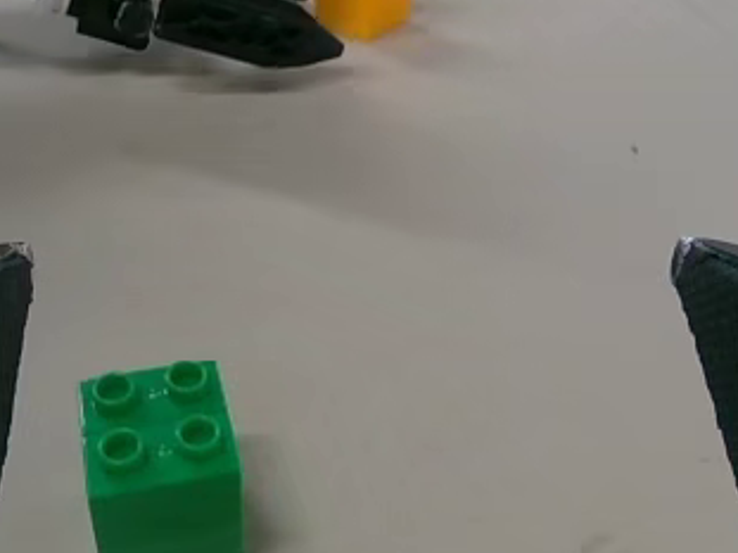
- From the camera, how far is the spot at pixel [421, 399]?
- About 25.1cm from the camera.
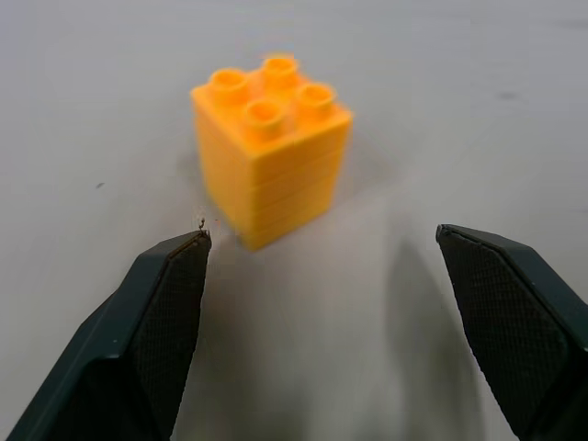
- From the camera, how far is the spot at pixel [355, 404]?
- About 9.1cm from the camera.
